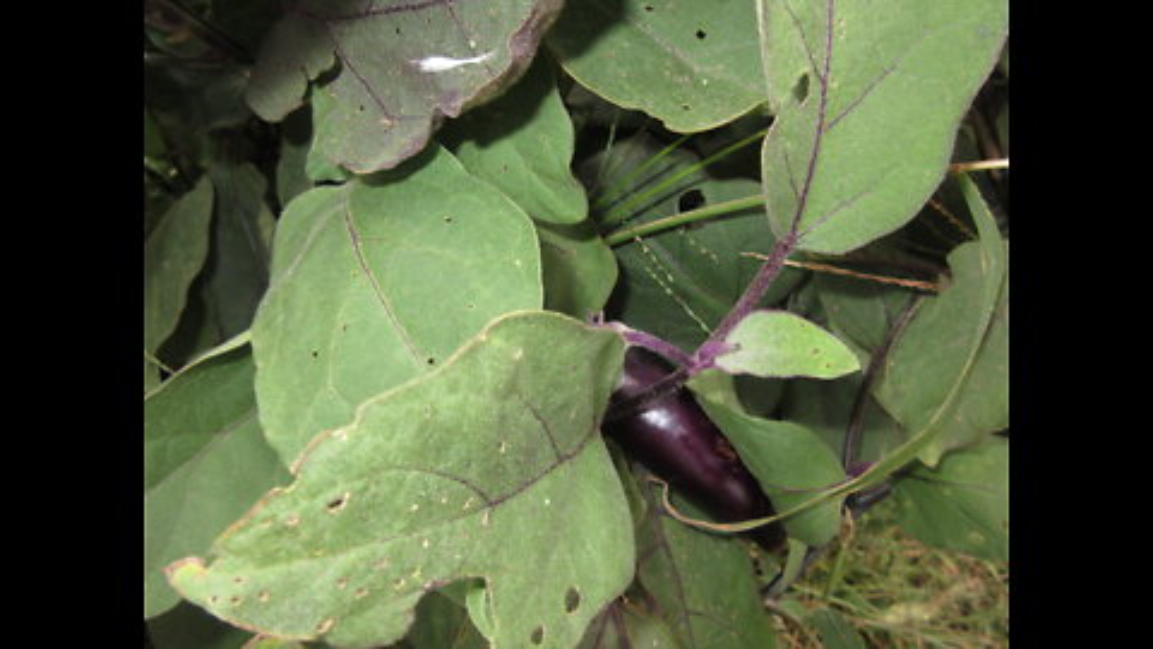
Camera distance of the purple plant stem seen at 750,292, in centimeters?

Around 86.7 cm

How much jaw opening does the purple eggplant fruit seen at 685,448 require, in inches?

Around 1.8 in

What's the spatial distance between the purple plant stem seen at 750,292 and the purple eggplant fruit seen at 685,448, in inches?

Around 5.0 in

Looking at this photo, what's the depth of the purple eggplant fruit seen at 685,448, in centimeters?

Around 95.3 cm

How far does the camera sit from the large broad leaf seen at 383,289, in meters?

Around 0.879 m

